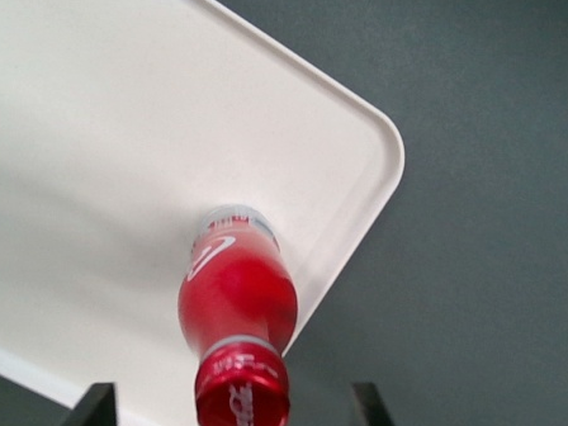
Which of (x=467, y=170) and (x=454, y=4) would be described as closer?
(x=454, y=4)

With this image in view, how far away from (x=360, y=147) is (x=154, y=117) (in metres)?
0.13

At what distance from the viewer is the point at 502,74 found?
0.32 metres

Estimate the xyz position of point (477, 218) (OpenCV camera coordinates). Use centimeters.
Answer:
(12.9, 0.4, 33.3)

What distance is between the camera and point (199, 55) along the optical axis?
286mm

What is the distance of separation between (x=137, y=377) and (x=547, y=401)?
30.2cm

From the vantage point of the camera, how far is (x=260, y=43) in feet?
0.95

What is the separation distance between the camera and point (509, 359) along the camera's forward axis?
0.36 metres

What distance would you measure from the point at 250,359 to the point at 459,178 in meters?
0.23

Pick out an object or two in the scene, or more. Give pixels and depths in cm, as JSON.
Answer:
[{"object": "coke bottle", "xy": [236, 326], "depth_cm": 17.4}, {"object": "tray", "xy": [12, 155], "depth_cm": 28.0}]

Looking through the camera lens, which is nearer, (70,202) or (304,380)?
(70,202)

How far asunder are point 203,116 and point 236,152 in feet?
0.10

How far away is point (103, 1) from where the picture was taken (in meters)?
0.27

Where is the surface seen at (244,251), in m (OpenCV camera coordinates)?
(-0.018, 0.017, 0.218)

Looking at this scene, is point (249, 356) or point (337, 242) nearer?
point (249, 356)

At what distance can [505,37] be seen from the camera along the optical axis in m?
0.31

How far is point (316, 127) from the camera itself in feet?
1.00

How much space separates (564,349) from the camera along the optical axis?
0.36 metres
